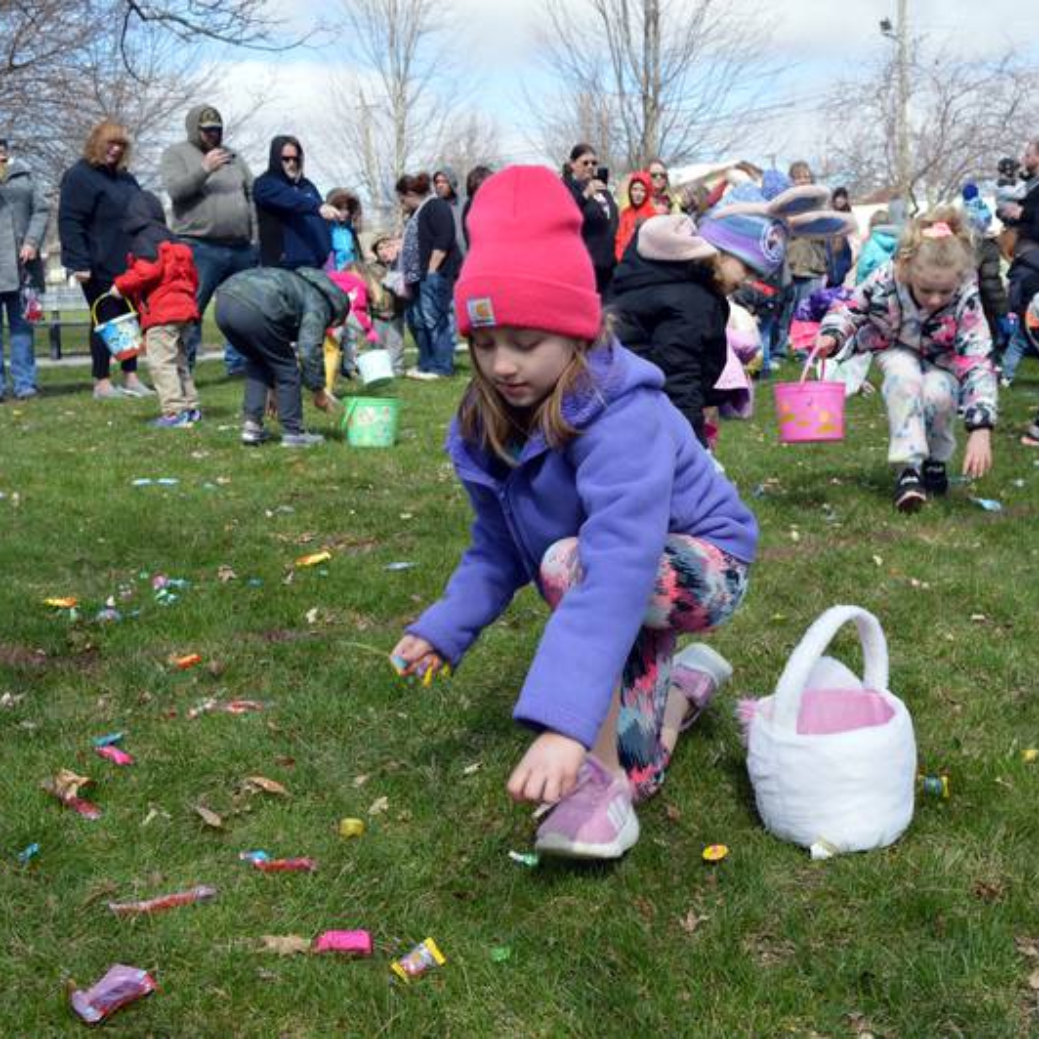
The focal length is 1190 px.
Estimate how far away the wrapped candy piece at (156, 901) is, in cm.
289.1
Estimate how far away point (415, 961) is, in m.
2.684
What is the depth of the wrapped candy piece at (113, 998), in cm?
253.3
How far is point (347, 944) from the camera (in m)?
2.744
